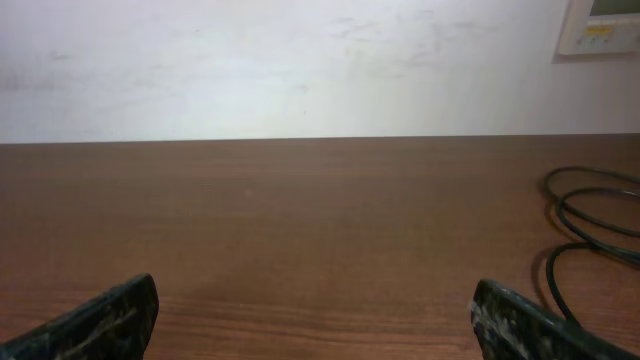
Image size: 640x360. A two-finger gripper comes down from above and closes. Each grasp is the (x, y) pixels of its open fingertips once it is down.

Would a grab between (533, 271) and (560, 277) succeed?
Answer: Yes

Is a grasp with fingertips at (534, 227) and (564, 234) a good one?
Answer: No

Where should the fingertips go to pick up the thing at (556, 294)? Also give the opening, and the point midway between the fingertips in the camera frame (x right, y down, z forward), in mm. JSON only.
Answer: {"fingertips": [[529, 266], [565, 277]], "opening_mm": 29, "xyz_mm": [220, 89, 309]}

